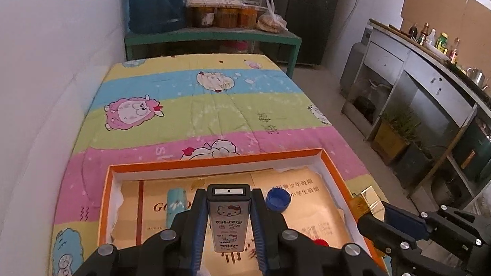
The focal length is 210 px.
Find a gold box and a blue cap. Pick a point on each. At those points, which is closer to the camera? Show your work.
Gold box: at (367, 199), depth: about 13.4 cm
Blue cap: at (278, 199), depth: about 24.5 cm
Depths: 13.4 < 24.5
Closer: gold box
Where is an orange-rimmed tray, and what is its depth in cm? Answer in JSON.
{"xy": [219, 162], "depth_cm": 26.6}
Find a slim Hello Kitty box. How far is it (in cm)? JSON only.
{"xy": [228, 218], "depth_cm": 11.8}
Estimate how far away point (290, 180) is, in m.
0.284
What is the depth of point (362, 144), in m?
1.208
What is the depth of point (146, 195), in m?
0.241
